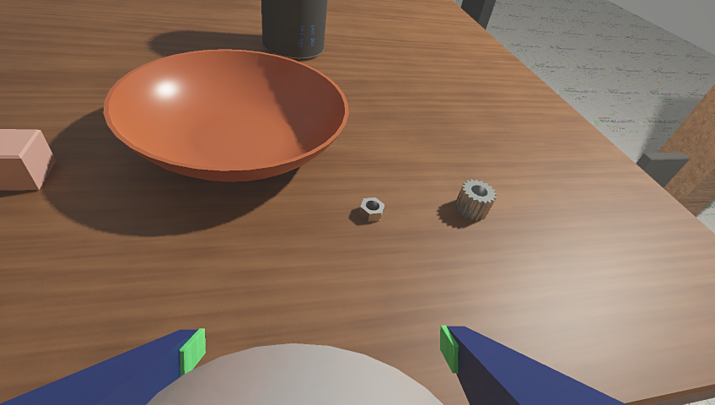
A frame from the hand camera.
(1) Figure out whether pixel (714,214) or the bowl at (226,114) is nearer the camera. Reply in plain English.
Solution: The nearer one is the bowl at (226,114).
(2) I need to know which of pixel (12,318) and the nut at (373,206) is farther from the camera. Reply in plain English.
Solution: The nut at (373,206) is further.
(3) How much distance separates the camera from the can at (293,28)? Reply in plain English.
Solution: It's roughly 42.2 centimetres from the lens.
(4) For the gear at (474,202) and pixel (468,54), whose distance to the camera is larger? Reply in plain English.
Solution: Pixel (468,54) sits farther back.
(5) So how far away from us is pixel (552,251) in this picture? Reply in plain English.
Solution: The depth is 28.2 centimetres.
